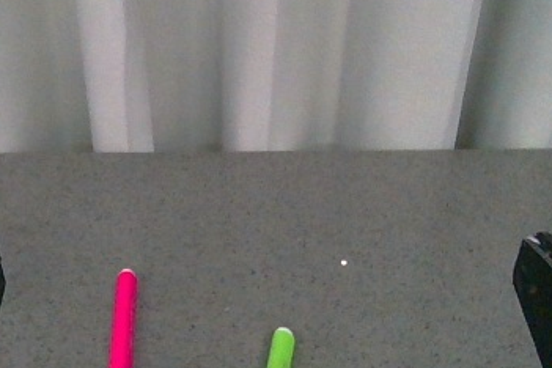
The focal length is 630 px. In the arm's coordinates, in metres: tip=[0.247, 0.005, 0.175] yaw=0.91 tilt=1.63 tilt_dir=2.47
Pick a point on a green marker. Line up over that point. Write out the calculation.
Green marker: pixel (282, 346)
Spot straight below the gripper: below the picture
Gap right in the picture ≈ 0.042 m
Gap up in the picture ≈ 0.223 m
Picture right, in the arm's axes = (cos(yaw), sin(yaw)) = (cos(0.91), sin(0.91)) = (0.614, 0.790)
Picture up, in the arm's axes = (-sin(yaw), cos(yaw)) = (-0.790, 0.614)
Move = gap right × picture right + gap up × picture up = 0.042 × (0.614, 0.790) + 0.223 × (-0.790, 0.614) = (-0.150, 0.170) m
Goal = tip + move = (0.247, 0.005) + (-0.150, 0.170) = (0.097, 0.175) m
Length of the move = √((-0.150)² + 0.170²) = 0.227 m
Lined up to begin with (within 0.02 m)? 0.227 ≥ 0.02, so no
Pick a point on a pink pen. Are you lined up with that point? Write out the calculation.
Pink pen: pixel (121, 345)
Spot straight below the gripper: below the picture
Gap right in the picture ≈ -0.065 m
Gap up in the picture ≈ 0.224 m
Picture right, in the arm's axes = (cos(yaw), sin(yaw)) = (cos(0.91), sin(0.91)) = (0.614, 0.790)
Picture up, in the arm's axes = (-sin(yaw), cos(yaw)) = (-0.790, 0.614)
Move = gap right × picture right + gap up × picture up = -0.065 × (0.614, 0.790) + 0.224 × (-0.790, 0.614) = (-0.217, 0.086) m
Goal = tip + move = (0.247, 0.005) + (-0.217, 0.086) = (0.030, 0.091) m
Length of the move = √((-0.217)² + 0.086²) = 0.233 m
Lined up (within 0.02 m)? 0.233 ≥ 0.02, so no
